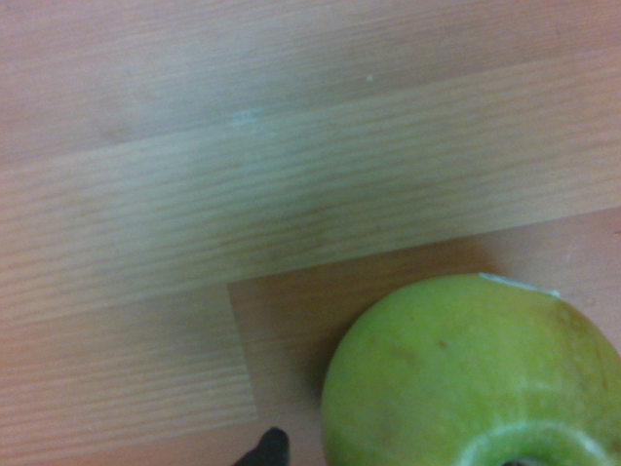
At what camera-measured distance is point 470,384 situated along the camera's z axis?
9.4cm

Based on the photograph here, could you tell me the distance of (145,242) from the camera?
0.13m

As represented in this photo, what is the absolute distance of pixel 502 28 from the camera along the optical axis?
0.417 ft

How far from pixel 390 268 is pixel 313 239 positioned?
0.74 inches

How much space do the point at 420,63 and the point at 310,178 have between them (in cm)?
3.4

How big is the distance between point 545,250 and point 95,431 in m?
0.11

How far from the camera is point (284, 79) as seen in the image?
12.6 cm

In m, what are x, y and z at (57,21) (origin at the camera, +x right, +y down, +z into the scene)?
(-0.052, -0.043, 0.122)

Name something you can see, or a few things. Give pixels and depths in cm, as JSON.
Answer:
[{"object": "apple", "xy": [467, 380], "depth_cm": 9.5}]

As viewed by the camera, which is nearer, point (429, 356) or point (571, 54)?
point (429, 356)

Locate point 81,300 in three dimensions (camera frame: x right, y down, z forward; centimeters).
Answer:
(-5.0, 1.5, 13.1)

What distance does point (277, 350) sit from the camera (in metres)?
0.14

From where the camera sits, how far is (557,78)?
13.0 cm

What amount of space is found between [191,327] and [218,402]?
0.02m

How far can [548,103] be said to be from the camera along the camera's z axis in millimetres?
130

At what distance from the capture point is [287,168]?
0.423ft
